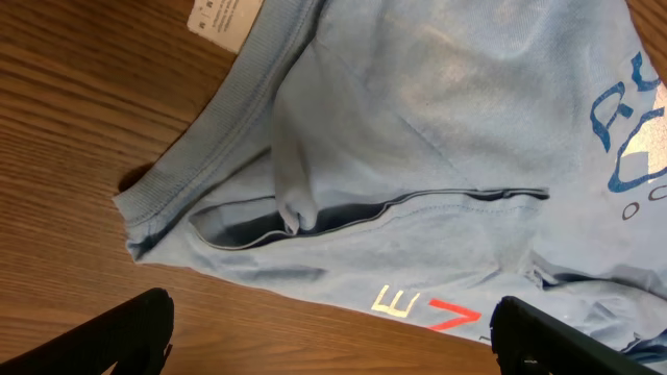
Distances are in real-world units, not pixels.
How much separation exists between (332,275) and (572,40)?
0.577 ft

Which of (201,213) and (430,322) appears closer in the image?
(201,213)

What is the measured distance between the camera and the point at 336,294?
0.227 meters

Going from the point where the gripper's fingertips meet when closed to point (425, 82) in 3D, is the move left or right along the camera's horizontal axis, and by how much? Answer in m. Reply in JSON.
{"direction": "right", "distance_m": 0.044}

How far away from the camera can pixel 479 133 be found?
174mm

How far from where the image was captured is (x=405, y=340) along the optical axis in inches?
11.35

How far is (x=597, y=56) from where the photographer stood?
16.1 centimetres

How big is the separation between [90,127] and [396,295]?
20.5 cm

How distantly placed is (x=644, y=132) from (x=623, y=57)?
5.4 centimetres

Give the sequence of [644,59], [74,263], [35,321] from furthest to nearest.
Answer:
1. [35,321]
2. [74,263]
3. [644,59]

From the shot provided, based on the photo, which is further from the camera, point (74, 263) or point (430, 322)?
point (430, 322)

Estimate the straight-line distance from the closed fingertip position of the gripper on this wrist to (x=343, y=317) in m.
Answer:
0.175

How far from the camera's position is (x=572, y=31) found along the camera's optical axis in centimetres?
15.3

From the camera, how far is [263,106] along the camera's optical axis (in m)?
0.160

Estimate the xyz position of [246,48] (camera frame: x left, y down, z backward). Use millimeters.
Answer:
(38, -60, -145)

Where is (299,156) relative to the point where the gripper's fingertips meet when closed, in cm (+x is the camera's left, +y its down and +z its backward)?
(1.7, -5.0, -7.8)

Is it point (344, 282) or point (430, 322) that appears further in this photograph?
point (430, 322)

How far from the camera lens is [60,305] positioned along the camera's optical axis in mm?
212

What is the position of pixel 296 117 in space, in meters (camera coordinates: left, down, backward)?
(0.019, -0.035, -0.164)

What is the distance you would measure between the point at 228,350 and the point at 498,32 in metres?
0.274

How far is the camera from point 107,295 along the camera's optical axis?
21.2cm

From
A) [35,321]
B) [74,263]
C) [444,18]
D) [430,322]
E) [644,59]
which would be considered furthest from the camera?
[430,322]

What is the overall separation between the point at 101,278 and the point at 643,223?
357mm

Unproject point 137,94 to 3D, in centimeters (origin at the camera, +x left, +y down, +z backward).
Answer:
(8.8, -4.2, -14.9)

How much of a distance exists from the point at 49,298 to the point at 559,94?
12.34 inches

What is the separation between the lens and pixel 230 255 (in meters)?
0.191

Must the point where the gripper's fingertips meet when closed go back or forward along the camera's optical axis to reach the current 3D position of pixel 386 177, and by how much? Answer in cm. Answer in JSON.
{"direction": "forward", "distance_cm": 8.7}
